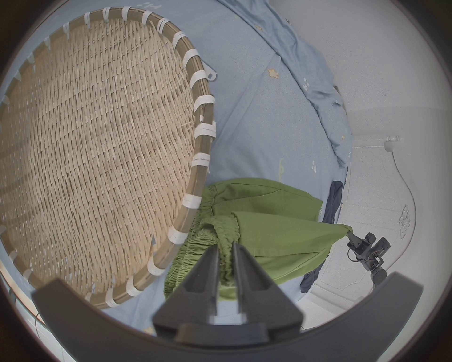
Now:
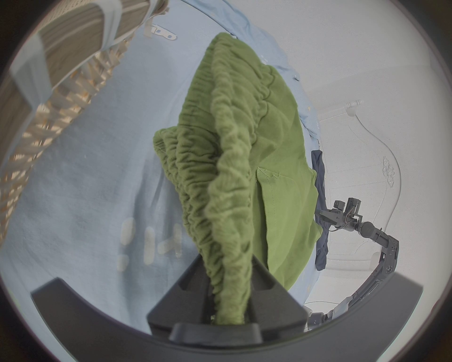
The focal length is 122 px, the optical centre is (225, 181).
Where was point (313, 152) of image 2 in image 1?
[334, 182]
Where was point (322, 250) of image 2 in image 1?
[310, 276]
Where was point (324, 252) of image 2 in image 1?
[312, 278]
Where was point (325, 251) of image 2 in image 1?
[313, 277]
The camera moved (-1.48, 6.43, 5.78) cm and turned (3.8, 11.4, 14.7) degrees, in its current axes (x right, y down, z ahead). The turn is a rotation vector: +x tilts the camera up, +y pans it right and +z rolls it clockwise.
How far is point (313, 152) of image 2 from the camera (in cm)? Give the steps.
Match in image 1: (334, 182)
Lens distortion: too large to triangulate
Estimated depth ~ 53.4 cm
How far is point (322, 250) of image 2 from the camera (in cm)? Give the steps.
Match in image 1: (310, 276)
Lens distortion: too large to triangulate
Estimated depth ~ 45.0 cm
